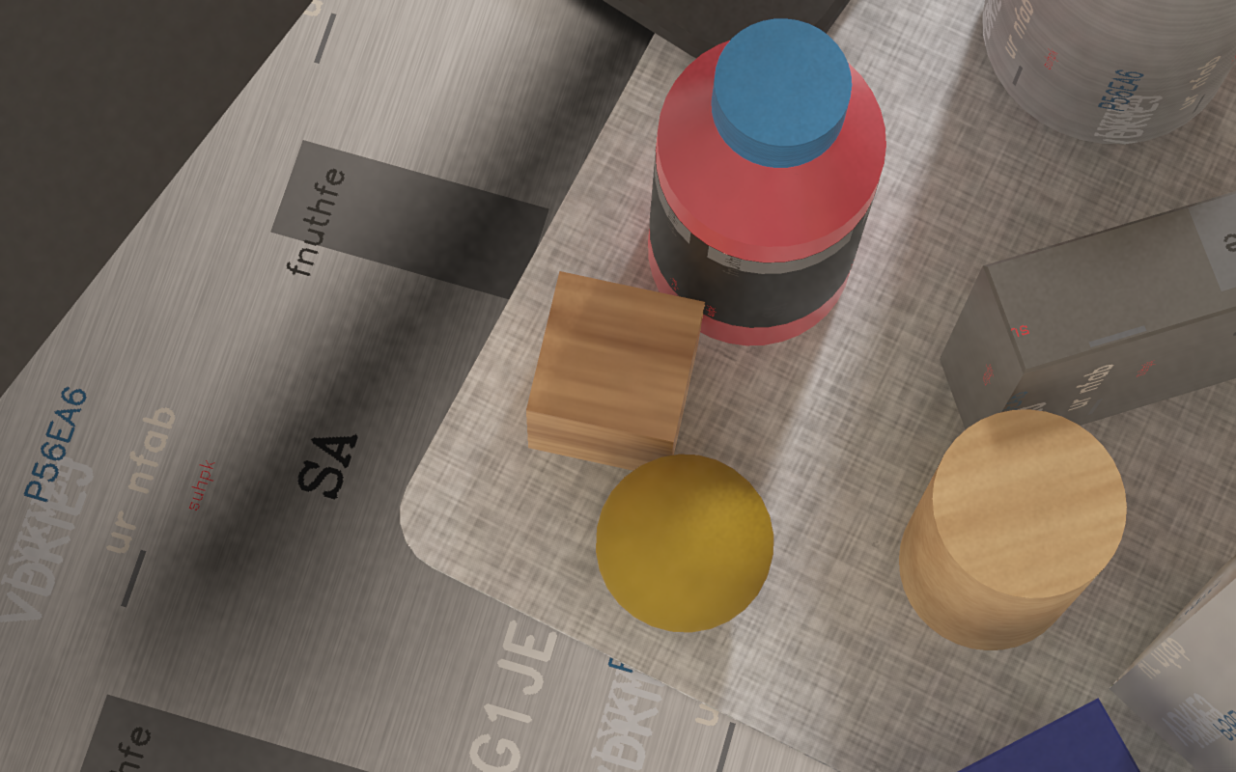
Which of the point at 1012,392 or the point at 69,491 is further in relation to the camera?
the point at 69,491

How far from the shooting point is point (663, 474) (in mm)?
604

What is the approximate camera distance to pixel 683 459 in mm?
609

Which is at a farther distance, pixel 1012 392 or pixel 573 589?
pixel 573 589

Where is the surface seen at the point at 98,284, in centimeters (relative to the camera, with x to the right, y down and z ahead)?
(-13.3, -2.6, 65.7)

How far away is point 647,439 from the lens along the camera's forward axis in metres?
0.613

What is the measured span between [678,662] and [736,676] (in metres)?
0.015

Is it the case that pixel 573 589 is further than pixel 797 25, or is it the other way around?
pixel 573 589

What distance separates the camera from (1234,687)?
0.558m

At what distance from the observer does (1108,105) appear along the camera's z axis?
0.642 m

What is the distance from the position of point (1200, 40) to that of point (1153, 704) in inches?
6.21

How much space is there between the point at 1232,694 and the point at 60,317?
0.266m

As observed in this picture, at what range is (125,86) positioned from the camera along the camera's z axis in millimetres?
503

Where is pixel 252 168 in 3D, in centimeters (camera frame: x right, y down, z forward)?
(-9.5, -5.7, 66.7)

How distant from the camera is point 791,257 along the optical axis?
0.590 m

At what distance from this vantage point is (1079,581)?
0.574 meters

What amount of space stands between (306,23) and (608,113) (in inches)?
3.30
